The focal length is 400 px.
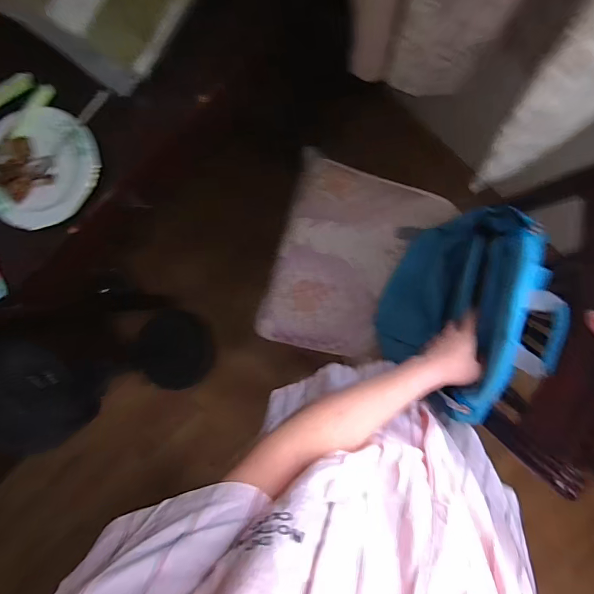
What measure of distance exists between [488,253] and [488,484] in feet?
1.054

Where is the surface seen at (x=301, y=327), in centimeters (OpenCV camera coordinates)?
(1.2, 6.7, 93.2)

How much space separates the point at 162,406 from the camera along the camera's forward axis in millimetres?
1692

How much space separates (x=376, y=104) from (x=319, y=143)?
231mm

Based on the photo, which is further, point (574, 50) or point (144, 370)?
point (144, 370)

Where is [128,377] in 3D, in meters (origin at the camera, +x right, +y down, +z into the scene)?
(-0.652, 0.308, 1.607)

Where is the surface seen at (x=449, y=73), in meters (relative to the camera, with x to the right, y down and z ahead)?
(0.255, -0.375, 0.632)

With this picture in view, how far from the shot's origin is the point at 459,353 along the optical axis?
512 mm

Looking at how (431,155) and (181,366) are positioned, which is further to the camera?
(181,366)

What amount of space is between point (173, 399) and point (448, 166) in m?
1.380

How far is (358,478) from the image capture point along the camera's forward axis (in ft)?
1.119

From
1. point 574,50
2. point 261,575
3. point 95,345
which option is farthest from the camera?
point 95,345

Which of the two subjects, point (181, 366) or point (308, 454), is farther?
point (181, 366)

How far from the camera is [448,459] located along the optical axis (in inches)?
18.05

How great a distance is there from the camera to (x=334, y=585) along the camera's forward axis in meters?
0.231

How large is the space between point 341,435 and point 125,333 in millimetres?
1358

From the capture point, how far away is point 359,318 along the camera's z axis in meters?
0.934

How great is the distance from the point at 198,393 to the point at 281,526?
157.9 centimetres

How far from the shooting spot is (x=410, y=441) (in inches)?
18.48

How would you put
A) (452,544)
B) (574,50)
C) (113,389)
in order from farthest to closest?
(113,389), (574,50), (452,544)

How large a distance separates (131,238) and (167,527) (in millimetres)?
1352

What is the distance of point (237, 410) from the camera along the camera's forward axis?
181.7cm

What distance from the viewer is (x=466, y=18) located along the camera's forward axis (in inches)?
20.58
